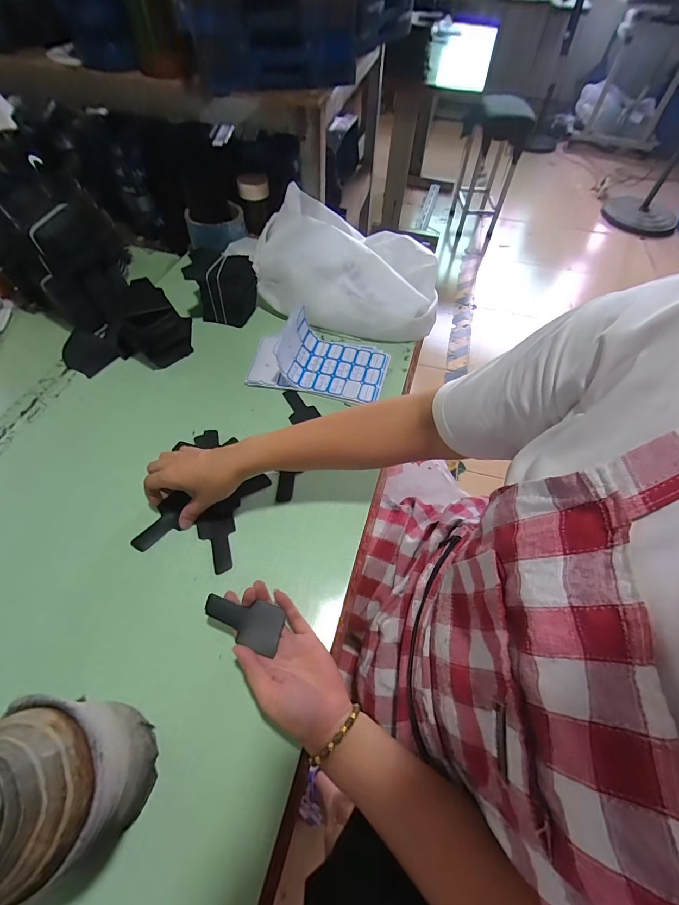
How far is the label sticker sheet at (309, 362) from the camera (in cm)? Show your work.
Edges: (258, 346), (387, 369)
Real size ~ 21.1 cm
Size in pixels = sqrt((387 - 258)**2 + (369 - 346)**2) = 131 px
Focal length ~ 380 px
Distance = focal length * real size / size in pixels = 380 * 21.1 / 131 = 61.2 cm
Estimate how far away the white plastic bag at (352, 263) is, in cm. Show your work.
Edges: (259, 237), (435, 319)
Real size ~ 34.4 cm
Size in pixels = sqrt((435 - 259)**2 + (319 - 237)**2) = 194 px
Distance = focal length * real size / size in pixels = 380 * 34.4 / 194 = 67.4 cm
